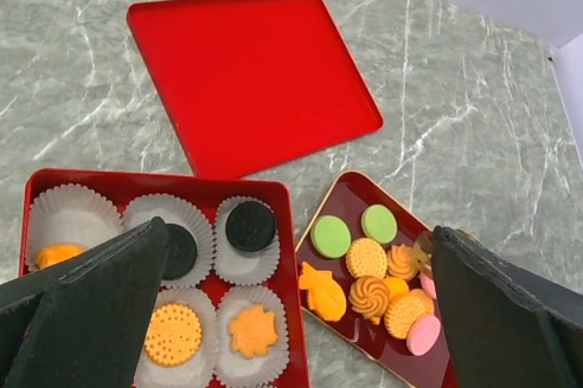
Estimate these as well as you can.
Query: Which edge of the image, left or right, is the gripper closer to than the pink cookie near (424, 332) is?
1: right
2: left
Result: 2
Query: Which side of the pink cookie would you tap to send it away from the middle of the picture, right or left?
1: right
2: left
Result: 2
